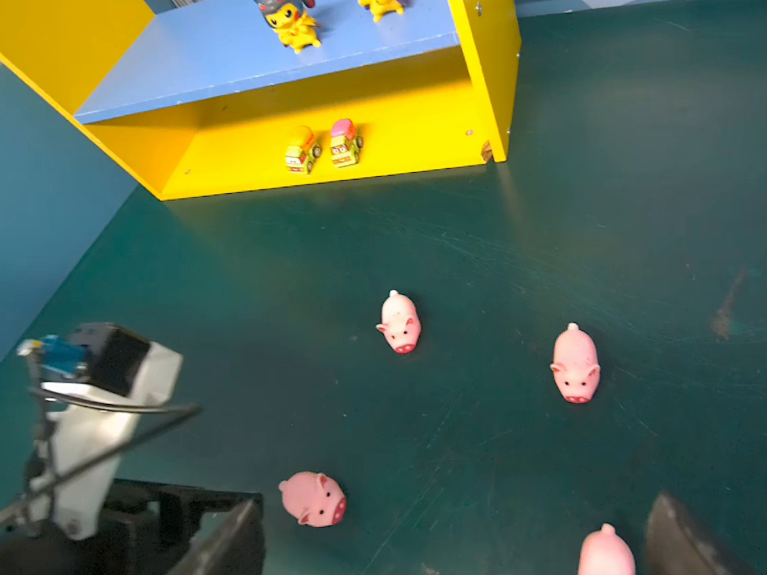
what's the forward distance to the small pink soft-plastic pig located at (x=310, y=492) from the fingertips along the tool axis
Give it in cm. Approximately 17.2 cm.
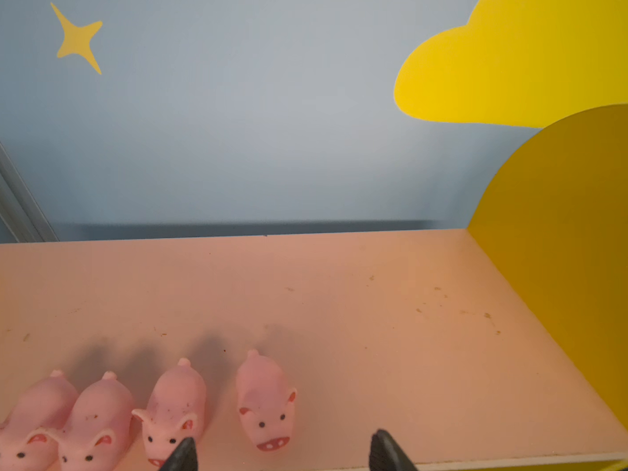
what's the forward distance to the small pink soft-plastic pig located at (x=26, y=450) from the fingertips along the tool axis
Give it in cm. Approximately 3.1 cm.
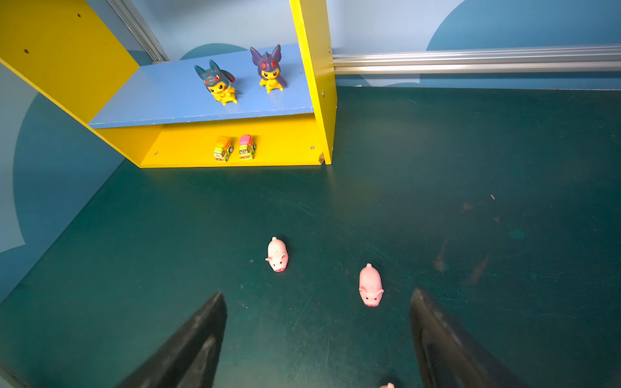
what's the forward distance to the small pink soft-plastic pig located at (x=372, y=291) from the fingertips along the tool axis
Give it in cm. Approximately 14.6 cm.
